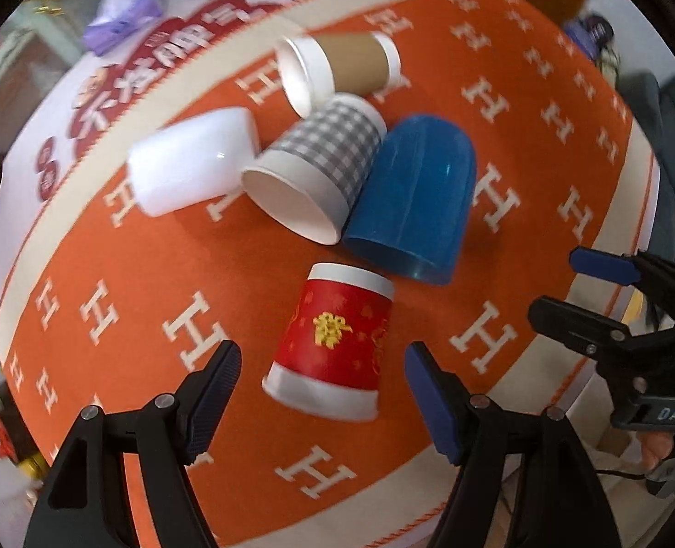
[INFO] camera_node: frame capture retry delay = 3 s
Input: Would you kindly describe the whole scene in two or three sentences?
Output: Several cups lie on an orange cloth patterned with pale letter H shapes, including a red one with a gold design, a grey checked one, a blue one, a white one and a brown one. Two black gripper jaws reach in from the bottom edge, on either side of the red cup. Part of another black gripper is visible at the right.
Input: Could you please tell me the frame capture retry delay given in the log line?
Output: The frame capture retry delay is 3 s.
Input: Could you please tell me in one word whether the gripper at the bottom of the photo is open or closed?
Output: Open
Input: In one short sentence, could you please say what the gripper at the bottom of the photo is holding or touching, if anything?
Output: It doesn't appear to be holding or touching anything.
Input: the depth at the surface at (90, 257) in m?
Output: 0.211 metres
Input: distance the surface at (494, 383) and the red paper cup at (333, 341)
(Unit: m)
Output: 0.168 metres
